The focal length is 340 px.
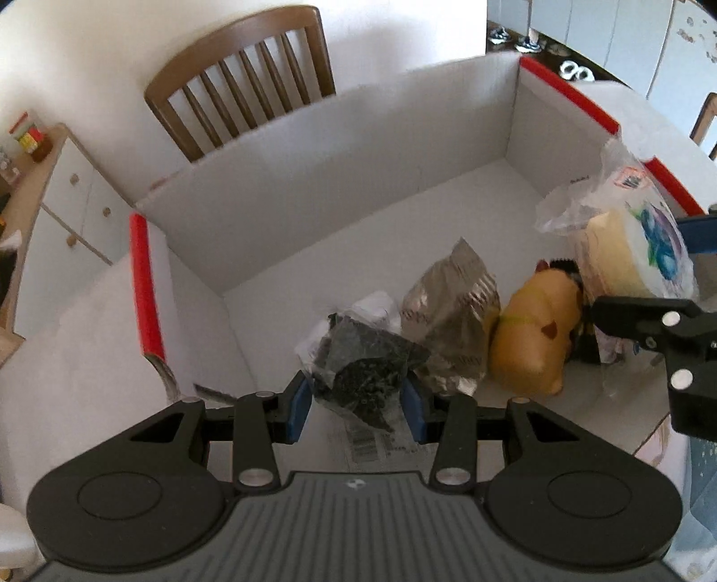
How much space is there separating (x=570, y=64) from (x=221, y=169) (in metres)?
2.380

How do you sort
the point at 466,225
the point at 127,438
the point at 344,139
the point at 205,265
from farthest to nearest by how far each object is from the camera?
the point at 466,225 > the point at 205,265 > the point at 344,139 > the point at 127,438

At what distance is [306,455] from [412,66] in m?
1.096

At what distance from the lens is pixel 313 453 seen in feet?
0.608

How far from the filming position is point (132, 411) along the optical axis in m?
0.216

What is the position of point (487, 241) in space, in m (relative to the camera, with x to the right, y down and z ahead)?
(0.097, -0.042, 0.229)

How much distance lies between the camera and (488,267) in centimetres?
22.1

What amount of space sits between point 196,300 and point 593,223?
0.209m

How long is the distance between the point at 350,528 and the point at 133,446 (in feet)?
0.176

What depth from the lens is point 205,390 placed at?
141 millimetres

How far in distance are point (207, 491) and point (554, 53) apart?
270.9 centimetres

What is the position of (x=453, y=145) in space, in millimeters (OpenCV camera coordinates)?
(73, -114, 224)

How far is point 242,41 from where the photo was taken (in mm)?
569

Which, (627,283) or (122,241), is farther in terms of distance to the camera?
(122,241)

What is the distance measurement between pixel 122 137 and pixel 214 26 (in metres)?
0.371

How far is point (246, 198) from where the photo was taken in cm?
18.6

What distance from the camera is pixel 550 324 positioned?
0.495 feet

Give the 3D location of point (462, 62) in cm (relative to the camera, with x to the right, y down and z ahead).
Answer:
(6.7, -14.8, 16.4)

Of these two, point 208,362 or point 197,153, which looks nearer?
point 208,362

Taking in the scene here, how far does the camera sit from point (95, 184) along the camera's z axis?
626 mm

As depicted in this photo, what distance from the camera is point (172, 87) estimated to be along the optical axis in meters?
0.536

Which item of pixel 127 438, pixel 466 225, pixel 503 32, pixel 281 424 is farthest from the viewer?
pixel 503 32
